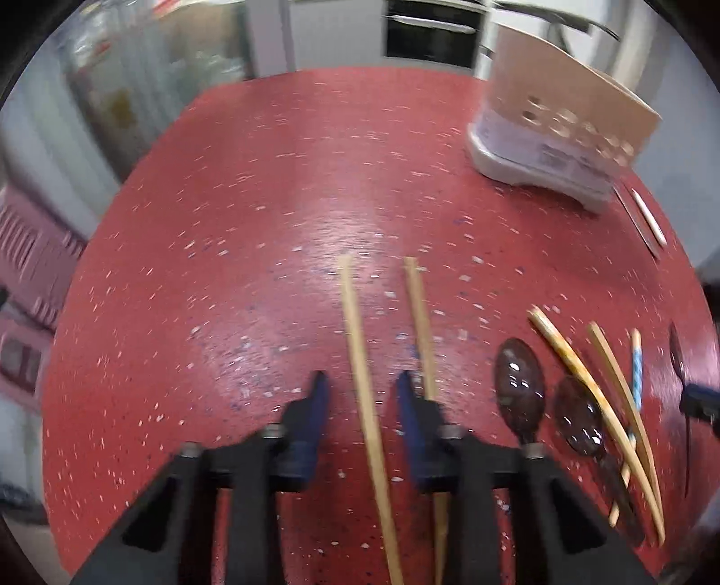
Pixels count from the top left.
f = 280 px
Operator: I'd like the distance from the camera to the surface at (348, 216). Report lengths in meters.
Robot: 0.176 meters.
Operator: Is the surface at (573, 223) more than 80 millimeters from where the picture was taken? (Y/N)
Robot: Y.
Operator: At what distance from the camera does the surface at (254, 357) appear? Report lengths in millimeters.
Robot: 135 millimeters.
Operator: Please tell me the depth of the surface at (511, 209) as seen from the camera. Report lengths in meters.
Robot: 0.183 meters.
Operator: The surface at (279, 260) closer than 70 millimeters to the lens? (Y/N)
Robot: N.
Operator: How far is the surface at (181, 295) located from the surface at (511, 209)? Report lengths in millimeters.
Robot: 243 millimeters.
